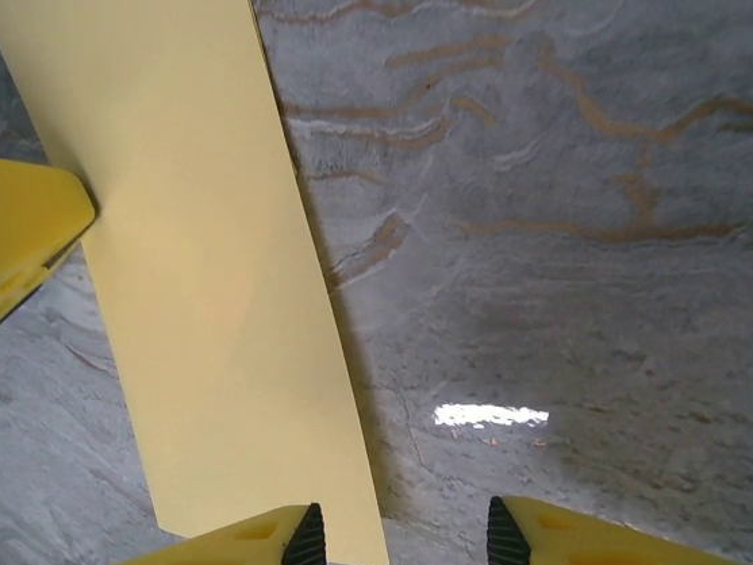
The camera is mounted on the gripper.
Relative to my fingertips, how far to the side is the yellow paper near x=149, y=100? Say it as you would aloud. Left six centimetres.
